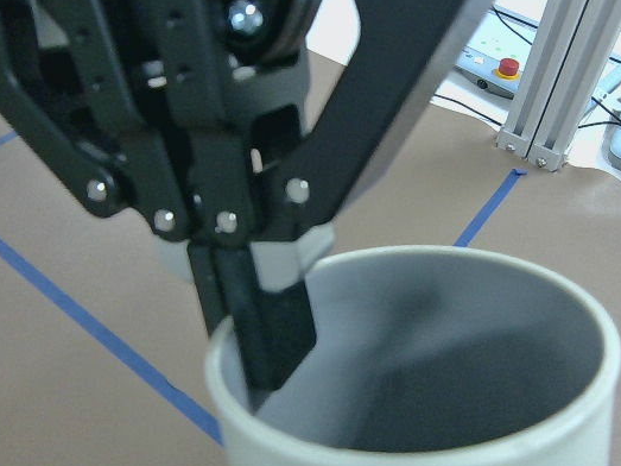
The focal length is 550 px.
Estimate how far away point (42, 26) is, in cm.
11.5
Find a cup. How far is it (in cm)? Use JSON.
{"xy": [461, 364], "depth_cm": 15.3}
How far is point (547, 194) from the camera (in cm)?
51.9
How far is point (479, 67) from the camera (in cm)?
83.0
